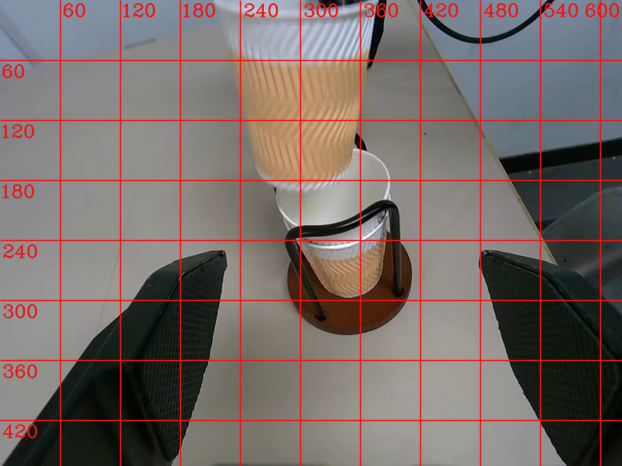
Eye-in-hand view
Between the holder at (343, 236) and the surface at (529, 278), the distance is 150 mm.
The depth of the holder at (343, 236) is 228 mm.
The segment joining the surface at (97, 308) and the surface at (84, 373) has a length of 348 mm.
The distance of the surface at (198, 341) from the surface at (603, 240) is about 513 mm.
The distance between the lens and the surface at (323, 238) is 229 mm.
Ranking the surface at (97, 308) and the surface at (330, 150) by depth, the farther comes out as the surface at (97, 308).
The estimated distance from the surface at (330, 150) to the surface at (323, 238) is 60 mm.
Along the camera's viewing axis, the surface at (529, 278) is 81 mm out.
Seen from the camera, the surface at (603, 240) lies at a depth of 443 mm.
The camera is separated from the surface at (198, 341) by 83 mm.
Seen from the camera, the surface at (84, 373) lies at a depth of 57 mm.
